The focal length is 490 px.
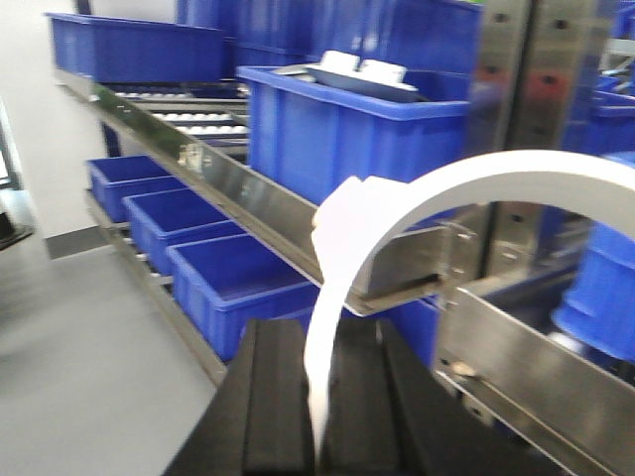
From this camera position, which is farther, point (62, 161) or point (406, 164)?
point (62, 161)

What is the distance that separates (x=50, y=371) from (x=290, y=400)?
77.25 inches

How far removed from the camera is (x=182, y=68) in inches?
58.87

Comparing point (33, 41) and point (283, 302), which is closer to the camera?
point (283, 302)

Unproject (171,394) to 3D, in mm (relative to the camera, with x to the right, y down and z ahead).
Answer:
(-483, 570, 1633)

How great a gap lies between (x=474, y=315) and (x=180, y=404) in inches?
53.67

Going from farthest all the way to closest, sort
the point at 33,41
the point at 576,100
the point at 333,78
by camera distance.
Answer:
the point at 33,41 > the point at 333,78 > the point at 576,100

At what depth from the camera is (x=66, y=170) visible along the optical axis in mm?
2222

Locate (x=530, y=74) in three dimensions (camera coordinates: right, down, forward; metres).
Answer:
(0.224, -0.155, 0.524)

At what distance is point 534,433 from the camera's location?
0.437 metres

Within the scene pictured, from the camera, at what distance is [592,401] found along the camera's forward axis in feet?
1.261

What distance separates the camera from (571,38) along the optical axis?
0.480 metres

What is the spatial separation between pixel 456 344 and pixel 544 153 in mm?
399

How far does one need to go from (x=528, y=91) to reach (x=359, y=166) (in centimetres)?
20.0

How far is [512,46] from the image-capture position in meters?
0.529

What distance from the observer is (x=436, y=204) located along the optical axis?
0.135 m

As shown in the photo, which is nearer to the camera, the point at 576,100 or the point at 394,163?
the point at 576,100

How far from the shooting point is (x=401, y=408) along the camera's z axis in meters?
0.083

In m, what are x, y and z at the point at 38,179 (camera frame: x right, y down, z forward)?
(-1.218, -0.182, 2.163)

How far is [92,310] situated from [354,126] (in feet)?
5.975

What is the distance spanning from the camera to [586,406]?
390mm

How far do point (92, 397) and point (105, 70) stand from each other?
1040 mm

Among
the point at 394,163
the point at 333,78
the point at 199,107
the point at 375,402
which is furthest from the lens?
the point at 199,107
